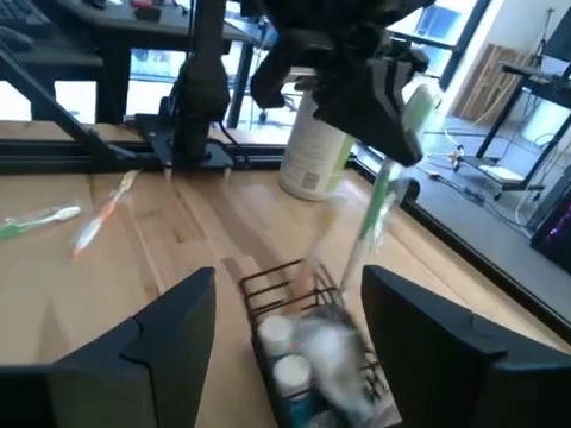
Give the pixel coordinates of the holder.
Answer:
(305,327)

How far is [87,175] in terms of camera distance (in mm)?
547

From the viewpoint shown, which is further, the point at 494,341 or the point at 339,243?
the point at 339,243

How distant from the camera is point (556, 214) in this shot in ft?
8.792

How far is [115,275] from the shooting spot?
0.409 m

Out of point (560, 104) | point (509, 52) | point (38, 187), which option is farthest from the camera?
point (509, 52)

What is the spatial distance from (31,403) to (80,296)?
15.39 inches

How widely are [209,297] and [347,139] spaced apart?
1.873 feet

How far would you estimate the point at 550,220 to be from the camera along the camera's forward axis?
8.879 ft

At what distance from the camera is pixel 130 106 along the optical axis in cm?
93.6

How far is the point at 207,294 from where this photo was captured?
0.292 ft

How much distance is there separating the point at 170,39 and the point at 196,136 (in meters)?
0.413

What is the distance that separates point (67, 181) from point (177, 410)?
54.3 centimetres

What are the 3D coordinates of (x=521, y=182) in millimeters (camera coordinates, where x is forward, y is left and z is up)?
(3306, -1950, 261)

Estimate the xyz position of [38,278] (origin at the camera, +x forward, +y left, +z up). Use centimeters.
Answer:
(37.4, 25.2, -6.6)

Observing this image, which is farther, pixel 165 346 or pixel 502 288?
pixel 502 288

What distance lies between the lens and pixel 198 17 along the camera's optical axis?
529 mm

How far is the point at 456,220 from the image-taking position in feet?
9.184
